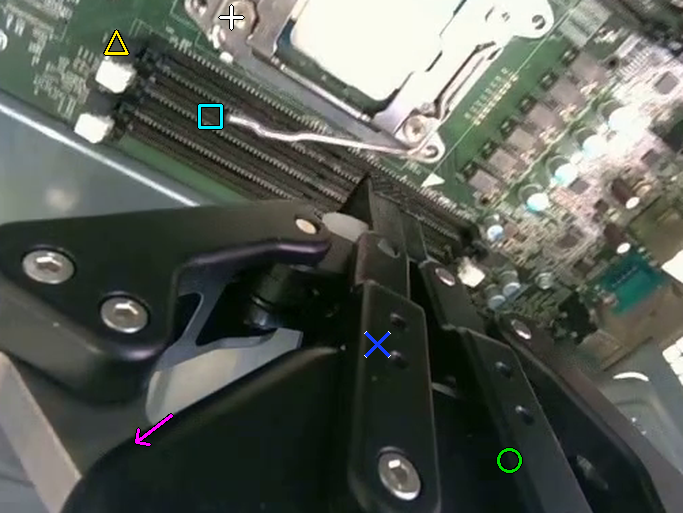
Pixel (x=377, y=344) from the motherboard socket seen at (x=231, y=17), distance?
12.7 centimetres
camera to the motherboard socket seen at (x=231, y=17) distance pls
16.7 centimetres
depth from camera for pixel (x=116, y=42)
16.1 centimetres
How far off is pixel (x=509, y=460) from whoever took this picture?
7.7 centimetres
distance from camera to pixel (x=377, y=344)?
8.7 centimetres
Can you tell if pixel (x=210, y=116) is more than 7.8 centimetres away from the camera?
yep
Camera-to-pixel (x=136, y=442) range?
6.3 centimetres
